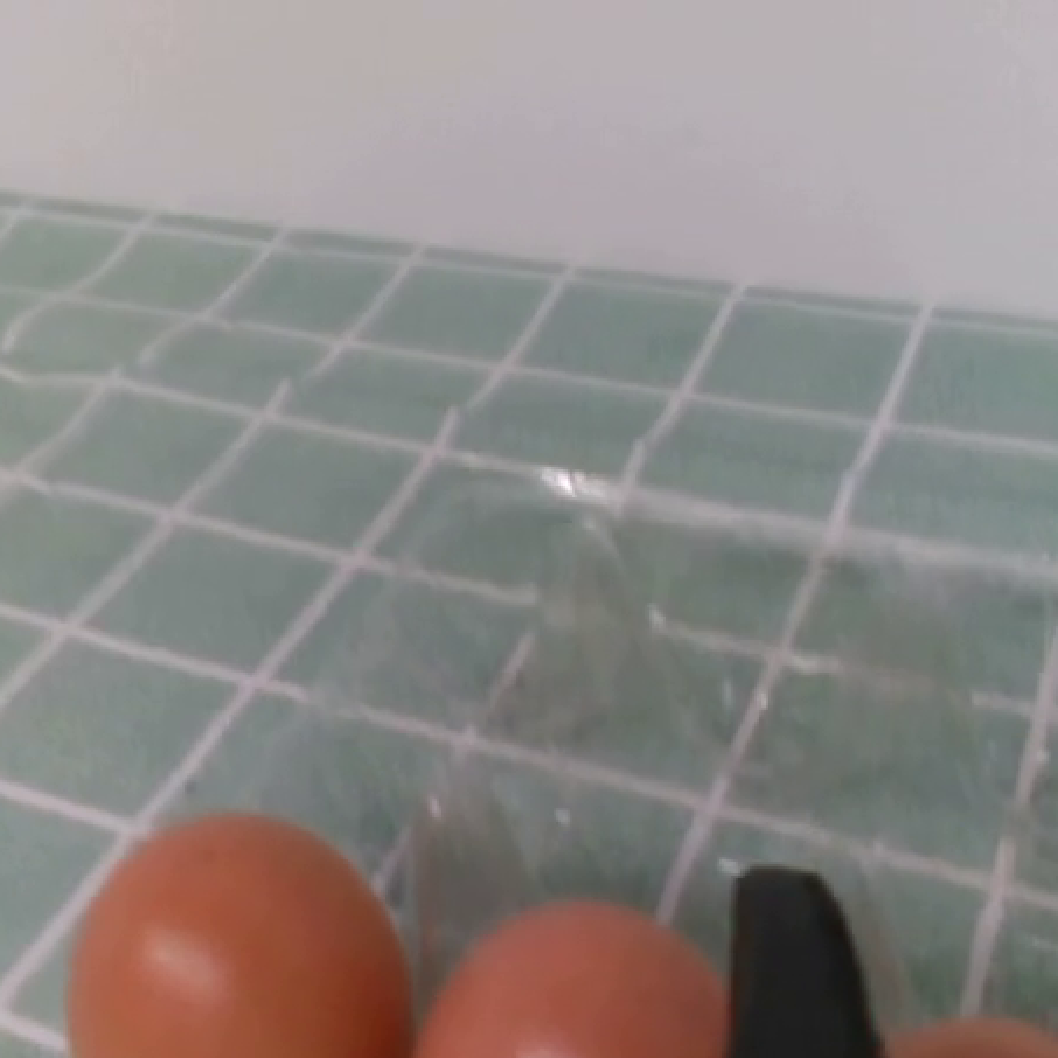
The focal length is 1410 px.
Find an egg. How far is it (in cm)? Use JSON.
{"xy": [241, 979], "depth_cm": 16.6}
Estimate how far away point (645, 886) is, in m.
0.234
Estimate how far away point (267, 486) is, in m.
0.333
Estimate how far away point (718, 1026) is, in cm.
16.5
